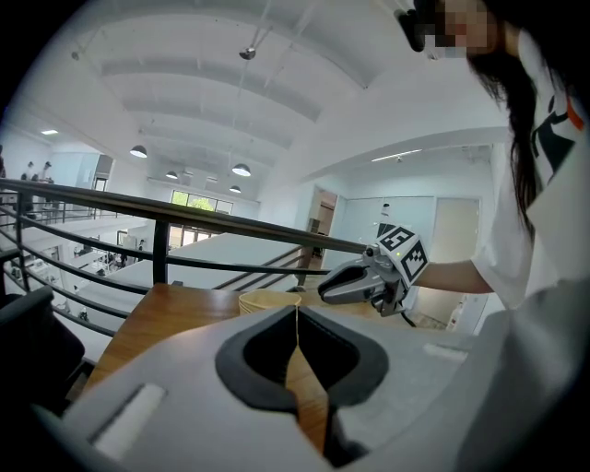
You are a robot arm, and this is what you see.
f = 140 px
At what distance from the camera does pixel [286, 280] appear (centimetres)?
240.1 cm

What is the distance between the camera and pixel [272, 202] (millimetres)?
4609 mm

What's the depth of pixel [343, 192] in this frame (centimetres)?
377.2 cm

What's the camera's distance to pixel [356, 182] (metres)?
3.605 m

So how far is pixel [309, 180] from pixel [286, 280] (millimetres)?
2133 mm

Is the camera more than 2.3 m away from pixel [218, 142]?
yes

